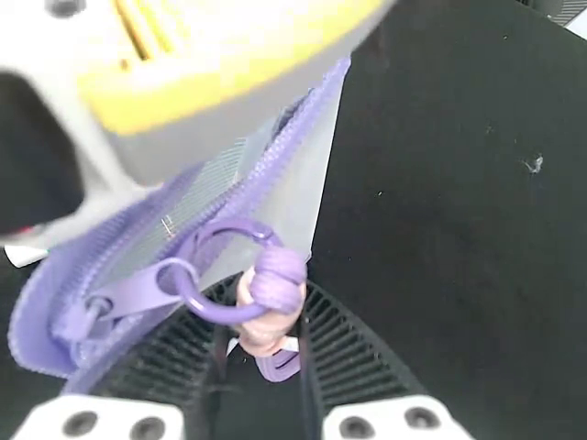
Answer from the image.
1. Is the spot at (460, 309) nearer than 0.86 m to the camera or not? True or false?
true
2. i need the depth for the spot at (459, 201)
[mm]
371 mm
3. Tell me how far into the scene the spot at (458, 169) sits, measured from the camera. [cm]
37.9 cm
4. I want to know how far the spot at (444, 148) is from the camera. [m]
0.382 m
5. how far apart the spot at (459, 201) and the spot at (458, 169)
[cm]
3.1 cm
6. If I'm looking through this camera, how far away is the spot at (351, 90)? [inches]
14.9 in
